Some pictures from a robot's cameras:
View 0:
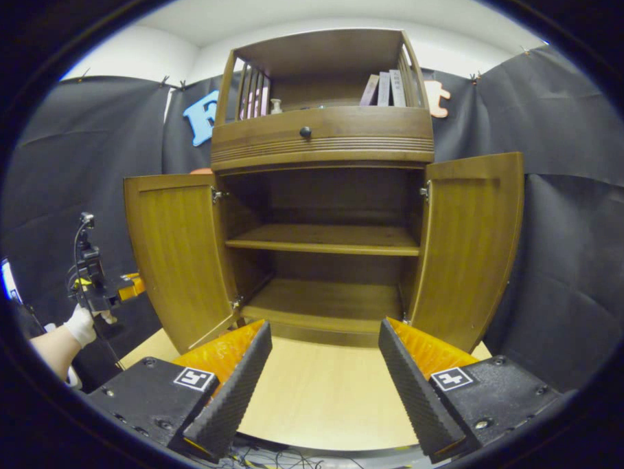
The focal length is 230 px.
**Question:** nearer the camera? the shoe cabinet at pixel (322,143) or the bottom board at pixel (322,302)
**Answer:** shoe cabinet

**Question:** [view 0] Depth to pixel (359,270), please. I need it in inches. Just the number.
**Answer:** 34.0

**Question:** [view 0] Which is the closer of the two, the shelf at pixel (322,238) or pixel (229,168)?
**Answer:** pixel (229,168)

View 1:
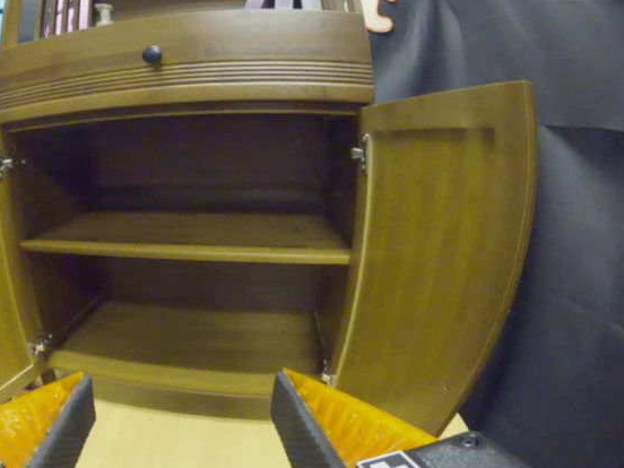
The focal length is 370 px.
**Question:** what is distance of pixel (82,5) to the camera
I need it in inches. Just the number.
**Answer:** 22.7

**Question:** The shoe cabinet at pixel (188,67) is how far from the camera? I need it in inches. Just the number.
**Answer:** 15.4

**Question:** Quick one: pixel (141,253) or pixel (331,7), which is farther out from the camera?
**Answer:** pixel (331,7)

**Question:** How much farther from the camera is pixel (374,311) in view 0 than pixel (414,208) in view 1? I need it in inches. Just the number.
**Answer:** 12.9

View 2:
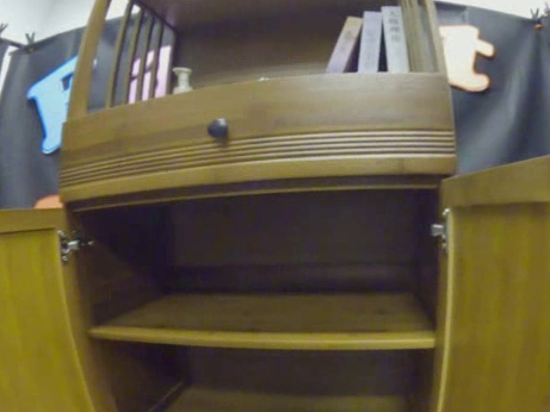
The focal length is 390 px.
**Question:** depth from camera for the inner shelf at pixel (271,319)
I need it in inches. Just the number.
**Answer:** 21.5

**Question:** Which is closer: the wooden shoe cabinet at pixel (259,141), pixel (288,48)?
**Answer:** wooden shoe cabinet at pixel (259,141)

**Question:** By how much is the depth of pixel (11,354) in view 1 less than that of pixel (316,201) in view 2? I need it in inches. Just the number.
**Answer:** 16.2

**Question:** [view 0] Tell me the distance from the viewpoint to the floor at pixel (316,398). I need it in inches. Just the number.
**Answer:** 15.4

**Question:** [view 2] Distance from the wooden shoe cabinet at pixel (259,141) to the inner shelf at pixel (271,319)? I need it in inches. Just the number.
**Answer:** 11.7

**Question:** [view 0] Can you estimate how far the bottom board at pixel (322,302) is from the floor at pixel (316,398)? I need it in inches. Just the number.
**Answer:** 15.7

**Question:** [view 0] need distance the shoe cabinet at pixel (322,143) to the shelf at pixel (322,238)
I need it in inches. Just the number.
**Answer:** 11.2

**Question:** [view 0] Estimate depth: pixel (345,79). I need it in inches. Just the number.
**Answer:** 27.7

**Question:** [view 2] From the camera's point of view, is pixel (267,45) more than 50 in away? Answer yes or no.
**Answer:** no

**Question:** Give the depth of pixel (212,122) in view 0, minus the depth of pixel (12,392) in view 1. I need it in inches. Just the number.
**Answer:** 19.7

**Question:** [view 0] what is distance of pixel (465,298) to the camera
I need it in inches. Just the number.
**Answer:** 9.9

